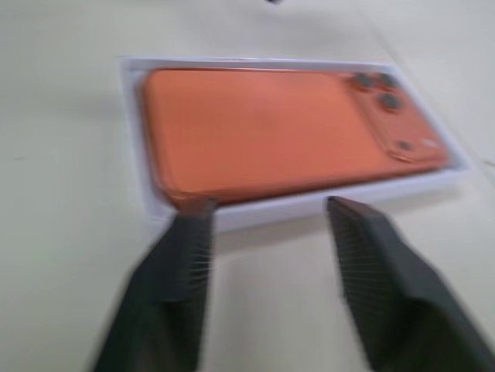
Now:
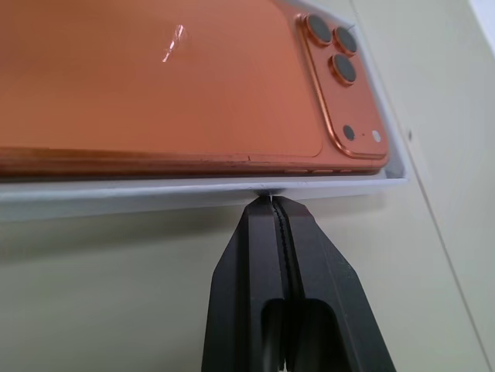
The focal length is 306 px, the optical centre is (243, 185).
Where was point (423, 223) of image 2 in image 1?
out of view
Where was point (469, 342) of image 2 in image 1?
out of view
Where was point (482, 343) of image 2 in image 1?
out of view
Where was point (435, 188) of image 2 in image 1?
out of view
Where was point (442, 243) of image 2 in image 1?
out of view
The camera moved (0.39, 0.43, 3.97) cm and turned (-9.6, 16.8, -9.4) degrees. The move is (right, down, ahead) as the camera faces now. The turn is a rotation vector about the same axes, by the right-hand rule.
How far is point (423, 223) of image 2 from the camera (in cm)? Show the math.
Same point in image 1: out of view, so can't triangulate
Depth by eye ≈ 18.9 cm
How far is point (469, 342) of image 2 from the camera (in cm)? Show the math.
Same point in image 1: out of view, so can't triangulate
Depth by eye ≈ 17.2 cm
